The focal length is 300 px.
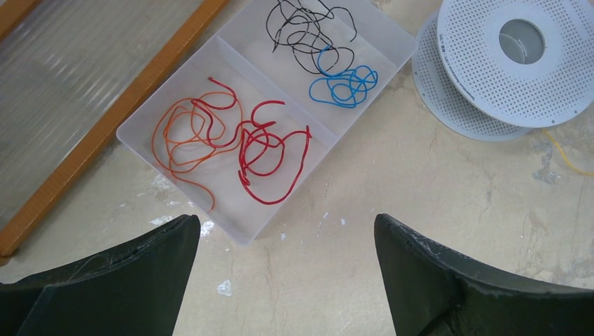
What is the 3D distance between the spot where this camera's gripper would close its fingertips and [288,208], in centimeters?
20.2

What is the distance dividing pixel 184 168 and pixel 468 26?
0.353 meters

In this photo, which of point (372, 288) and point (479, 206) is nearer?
point (372, 288)

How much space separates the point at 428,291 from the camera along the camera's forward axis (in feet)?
0.285

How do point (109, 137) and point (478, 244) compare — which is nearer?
point (109, 137)

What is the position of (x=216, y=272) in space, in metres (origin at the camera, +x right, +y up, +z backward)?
(-0.095, -0.113, -0.332)

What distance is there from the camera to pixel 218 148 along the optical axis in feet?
1.116

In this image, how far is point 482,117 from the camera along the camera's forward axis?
1.259ft

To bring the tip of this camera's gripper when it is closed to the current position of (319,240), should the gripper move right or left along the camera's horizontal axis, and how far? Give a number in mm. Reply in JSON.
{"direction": "right", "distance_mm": 29}

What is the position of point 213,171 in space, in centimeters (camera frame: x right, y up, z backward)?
(-10.1, -0.1, -34.4)

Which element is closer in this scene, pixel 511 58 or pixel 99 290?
pixel 99 290

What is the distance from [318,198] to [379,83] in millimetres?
162

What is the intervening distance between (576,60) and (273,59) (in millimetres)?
341

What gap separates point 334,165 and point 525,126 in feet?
0.681

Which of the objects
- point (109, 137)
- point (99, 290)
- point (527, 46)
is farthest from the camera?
point (527, 46)

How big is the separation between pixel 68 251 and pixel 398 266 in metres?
0.362

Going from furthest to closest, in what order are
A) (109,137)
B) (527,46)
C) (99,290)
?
1. (527,46)
2. (109,137)
3. (99,290)

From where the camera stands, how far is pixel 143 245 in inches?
3.89

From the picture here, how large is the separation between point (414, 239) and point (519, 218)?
1.158 feet

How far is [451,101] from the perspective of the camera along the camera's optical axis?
1.260 feet

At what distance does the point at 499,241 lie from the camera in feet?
1.194

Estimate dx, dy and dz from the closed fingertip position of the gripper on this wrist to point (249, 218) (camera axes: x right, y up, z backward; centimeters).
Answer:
(-5.1, -2.9, -19.3)

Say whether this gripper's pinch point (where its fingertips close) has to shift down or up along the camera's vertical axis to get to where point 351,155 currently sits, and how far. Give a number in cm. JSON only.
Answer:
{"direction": "up", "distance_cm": 4.3}

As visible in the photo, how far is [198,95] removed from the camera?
35.1 centimetres

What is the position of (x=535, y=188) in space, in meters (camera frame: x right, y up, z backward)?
(0.297, -0.023, -0.378)

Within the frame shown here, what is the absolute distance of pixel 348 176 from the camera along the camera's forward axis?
36.0 centimetres

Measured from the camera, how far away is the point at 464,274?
75mm
